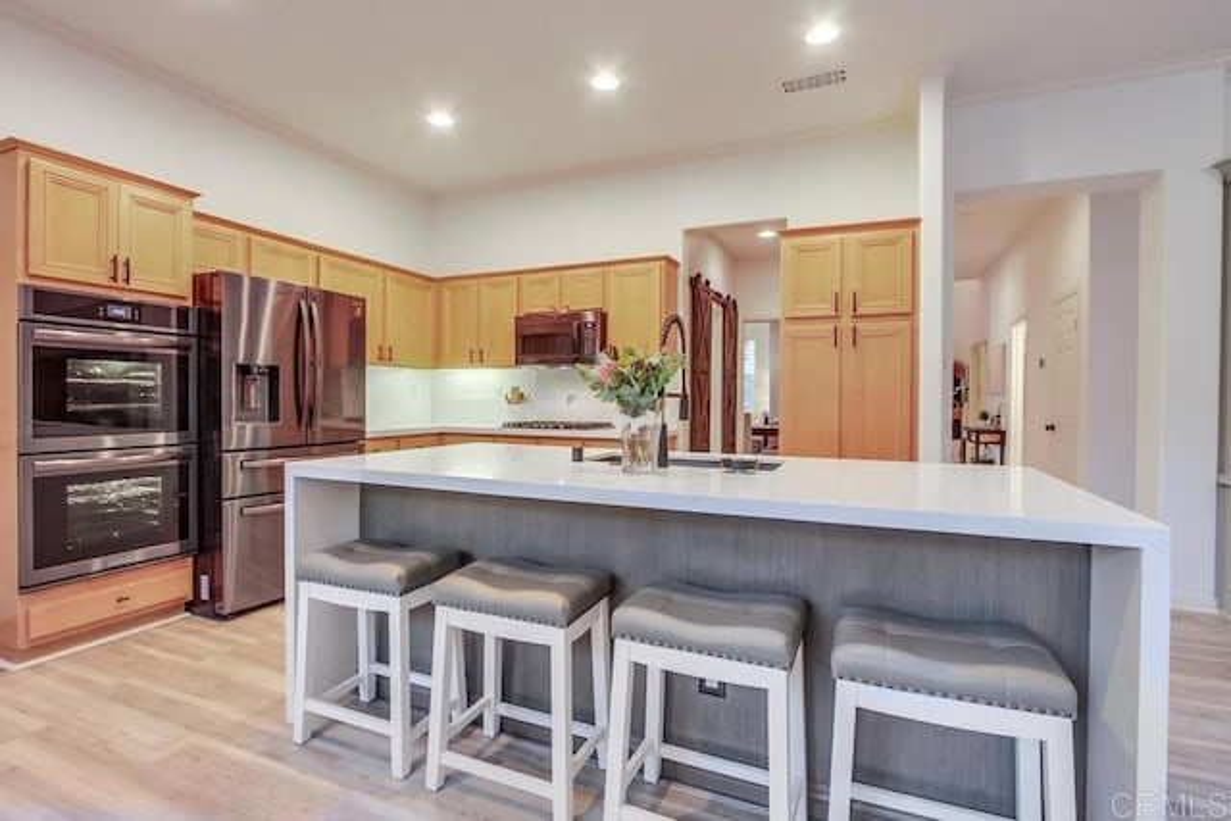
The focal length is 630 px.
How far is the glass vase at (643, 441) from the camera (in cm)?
211.7
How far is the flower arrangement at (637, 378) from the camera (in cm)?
208.4
